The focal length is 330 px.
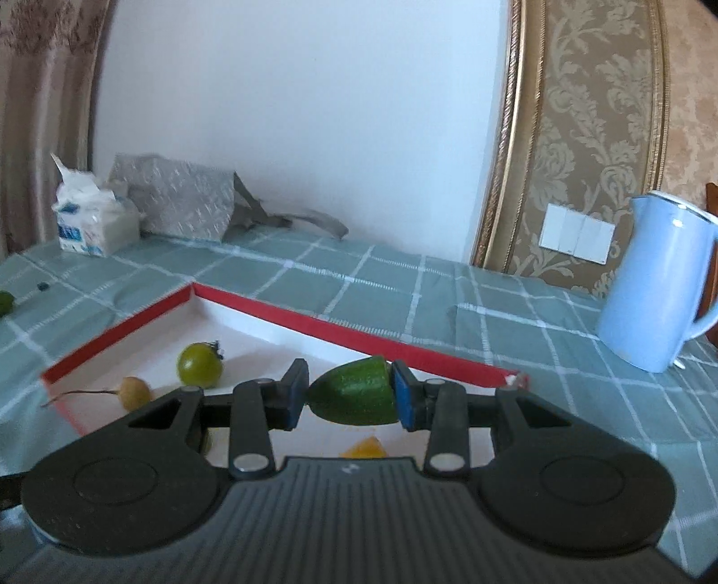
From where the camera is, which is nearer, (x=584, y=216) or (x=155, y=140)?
(x=584, y=216)

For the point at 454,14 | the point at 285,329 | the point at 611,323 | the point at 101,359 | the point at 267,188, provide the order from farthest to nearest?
1. the point at 267,188
2. the point at 454,14
3. the point at 611,323
4. the point at 285,329
5. the point at 101,359

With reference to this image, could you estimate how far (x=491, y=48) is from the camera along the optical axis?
1.779 feet

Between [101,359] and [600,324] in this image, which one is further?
[600,324]

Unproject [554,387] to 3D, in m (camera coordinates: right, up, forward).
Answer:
(0.210, -0.104, 0.283)

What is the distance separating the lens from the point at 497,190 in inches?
22.58

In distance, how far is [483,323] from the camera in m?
0.39

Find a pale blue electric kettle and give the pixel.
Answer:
(651,283)

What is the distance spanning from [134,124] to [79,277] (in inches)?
28.82

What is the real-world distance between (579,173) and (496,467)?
0.69m

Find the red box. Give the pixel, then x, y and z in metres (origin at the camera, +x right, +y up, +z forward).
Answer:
[359, 339], at (0.009, -0.045, 0.276)

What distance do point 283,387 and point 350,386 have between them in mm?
37

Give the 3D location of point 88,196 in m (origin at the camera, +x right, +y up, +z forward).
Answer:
(-0.410, 0.139, 0.396)

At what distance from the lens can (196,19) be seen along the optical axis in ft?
2.11

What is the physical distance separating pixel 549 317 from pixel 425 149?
0.43 meters

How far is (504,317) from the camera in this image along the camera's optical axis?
412 mm

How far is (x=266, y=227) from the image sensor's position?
0.62 meters

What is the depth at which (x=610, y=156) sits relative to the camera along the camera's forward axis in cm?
49.3

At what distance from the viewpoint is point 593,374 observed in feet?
0.99
